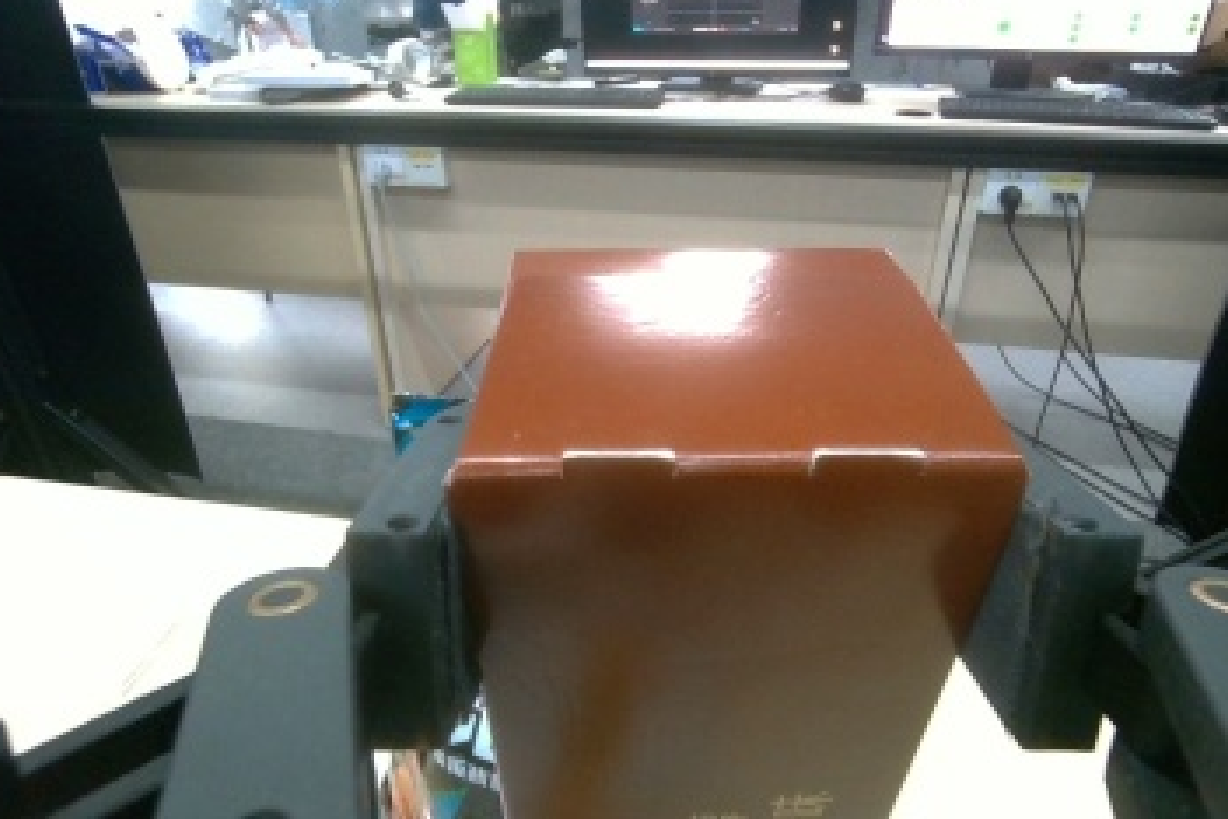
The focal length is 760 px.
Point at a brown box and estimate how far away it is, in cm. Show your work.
Position in the image: (739, 477)
Endpoints: (463, 533), (1005, 533)
Size in the image = 1005 - 463 = 542 px
Real size ≈ 5.3 cm
Depth = focal length × real size / size in the image = 760 × 5.3 / 542 = 7.4 cm
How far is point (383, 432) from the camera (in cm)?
182.5
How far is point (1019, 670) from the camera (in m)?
0.076
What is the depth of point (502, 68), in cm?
182.1
